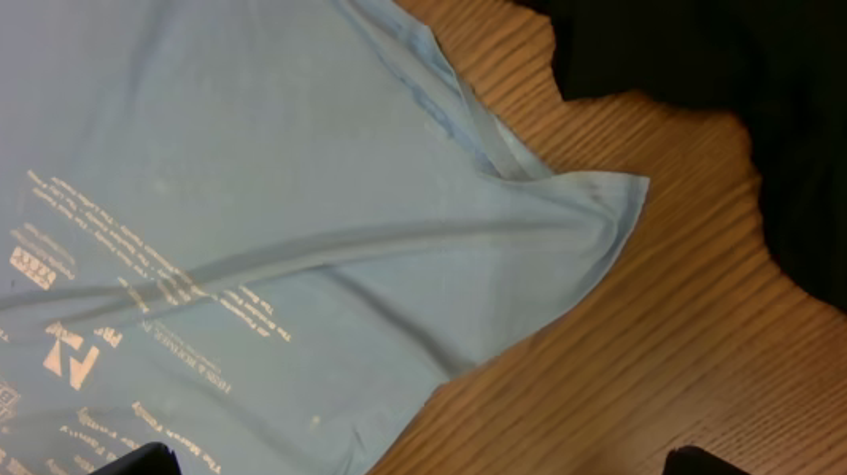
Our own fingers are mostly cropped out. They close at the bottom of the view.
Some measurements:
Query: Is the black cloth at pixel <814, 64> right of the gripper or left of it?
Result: Confirmed: right.
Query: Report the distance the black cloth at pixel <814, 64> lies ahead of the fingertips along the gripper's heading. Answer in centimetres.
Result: Roughly 21 centimetres ahead of the tips.
